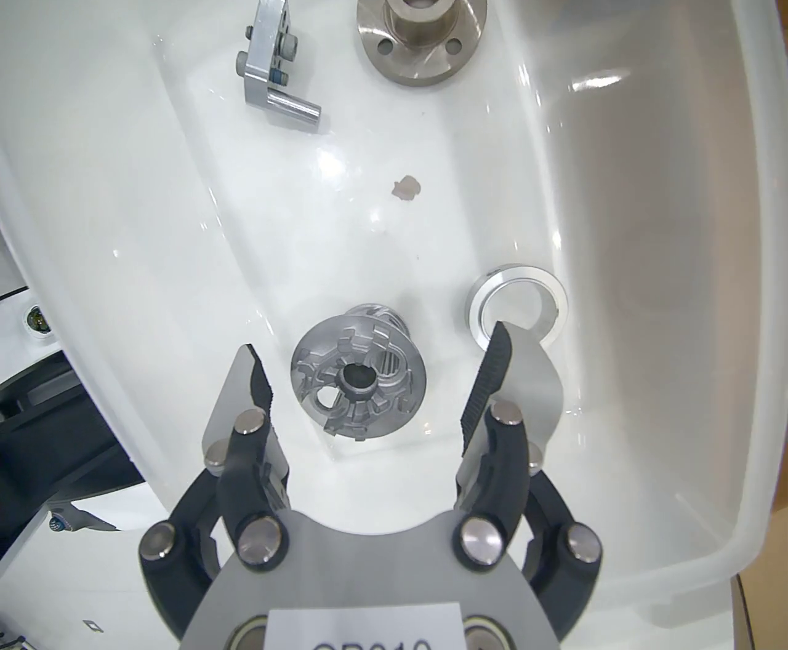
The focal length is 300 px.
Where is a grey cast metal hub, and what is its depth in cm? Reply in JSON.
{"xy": [358, 386], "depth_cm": 13.1}
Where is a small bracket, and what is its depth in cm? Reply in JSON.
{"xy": [272, 61], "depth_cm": 12.3}
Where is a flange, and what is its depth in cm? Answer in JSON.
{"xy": [420, 36], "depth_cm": 11.9}
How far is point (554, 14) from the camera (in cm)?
11.9
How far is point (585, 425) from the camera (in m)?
0.185
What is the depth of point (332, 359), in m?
0.127
